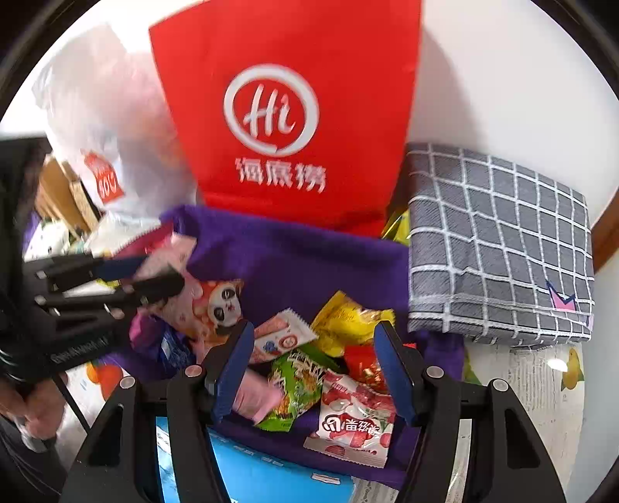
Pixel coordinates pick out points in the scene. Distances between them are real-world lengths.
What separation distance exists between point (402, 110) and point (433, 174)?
0.124m

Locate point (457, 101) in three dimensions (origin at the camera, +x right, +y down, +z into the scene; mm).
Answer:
(170, -192, 197)

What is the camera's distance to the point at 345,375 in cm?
16.5

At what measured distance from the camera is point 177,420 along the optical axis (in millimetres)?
48

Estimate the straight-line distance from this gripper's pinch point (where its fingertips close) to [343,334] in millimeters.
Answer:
53

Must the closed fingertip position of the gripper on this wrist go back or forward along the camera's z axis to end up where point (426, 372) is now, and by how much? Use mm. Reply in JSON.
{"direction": "back", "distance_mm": 58}

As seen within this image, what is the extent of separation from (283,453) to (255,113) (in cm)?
26.6

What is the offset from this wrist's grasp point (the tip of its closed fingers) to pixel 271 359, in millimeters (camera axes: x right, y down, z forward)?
(-33, 37, 39)

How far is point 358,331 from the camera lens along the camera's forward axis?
166 millimetres

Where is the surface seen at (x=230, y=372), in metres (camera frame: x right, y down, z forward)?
(-0.031, 0.041, 0.079)

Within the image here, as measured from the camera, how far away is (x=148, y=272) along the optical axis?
146mm

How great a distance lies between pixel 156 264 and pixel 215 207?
0.149 m

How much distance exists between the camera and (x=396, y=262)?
0.758 feet

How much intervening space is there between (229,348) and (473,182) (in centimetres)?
30.3

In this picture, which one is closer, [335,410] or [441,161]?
[335,410]

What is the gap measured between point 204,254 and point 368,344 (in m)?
0.215

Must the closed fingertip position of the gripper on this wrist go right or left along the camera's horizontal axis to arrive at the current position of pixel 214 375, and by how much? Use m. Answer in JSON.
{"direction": "left", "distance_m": 0.036}

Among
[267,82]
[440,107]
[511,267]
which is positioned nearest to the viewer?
[267,82]

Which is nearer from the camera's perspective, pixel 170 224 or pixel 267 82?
pixel 267 82

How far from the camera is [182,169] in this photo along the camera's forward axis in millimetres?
260

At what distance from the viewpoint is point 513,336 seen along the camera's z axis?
0.159 m

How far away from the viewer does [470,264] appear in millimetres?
190

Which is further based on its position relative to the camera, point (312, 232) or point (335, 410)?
point (312, 232)

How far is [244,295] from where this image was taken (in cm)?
24.1

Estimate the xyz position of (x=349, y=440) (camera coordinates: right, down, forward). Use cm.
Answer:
(2.7, 13.4, 14.3)

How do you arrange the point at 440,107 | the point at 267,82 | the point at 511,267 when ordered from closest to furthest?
the point at 267,82
the point at 511,267
the point at 440,107

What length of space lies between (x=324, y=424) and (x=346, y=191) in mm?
202
